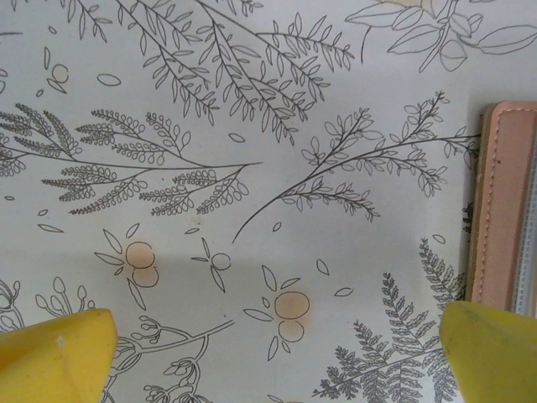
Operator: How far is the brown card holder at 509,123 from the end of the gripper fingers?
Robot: 10.1 cm
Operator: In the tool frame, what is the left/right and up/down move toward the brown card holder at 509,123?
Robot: right 7.9 cm; up 4.8 cm
